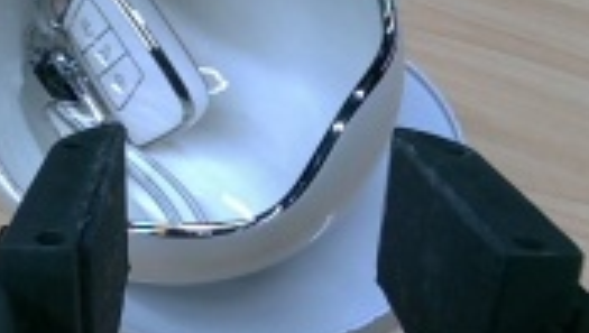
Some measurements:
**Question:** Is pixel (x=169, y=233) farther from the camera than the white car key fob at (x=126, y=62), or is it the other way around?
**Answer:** The white car key fob at (x=126, y=62).

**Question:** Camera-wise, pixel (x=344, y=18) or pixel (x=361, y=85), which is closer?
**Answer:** Pixel (x=361, y=85).

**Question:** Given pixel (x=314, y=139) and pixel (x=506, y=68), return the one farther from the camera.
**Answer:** Pixel (x=506, y=68).

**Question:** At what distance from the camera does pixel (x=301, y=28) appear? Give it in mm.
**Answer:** 266 mm.

